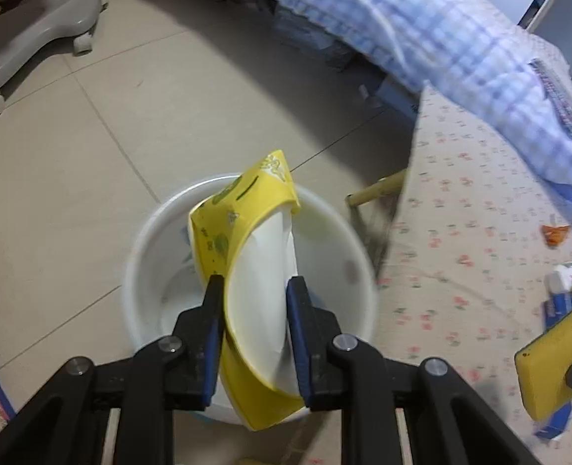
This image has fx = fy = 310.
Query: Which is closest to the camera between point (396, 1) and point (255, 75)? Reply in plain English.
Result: It's point (396, 1).
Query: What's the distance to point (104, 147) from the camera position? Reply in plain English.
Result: Close to 535mm.
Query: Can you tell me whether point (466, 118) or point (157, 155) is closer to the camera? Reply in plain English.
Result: That would be point (466, 118).
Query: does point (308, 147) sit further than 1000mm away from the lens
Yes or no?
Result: no
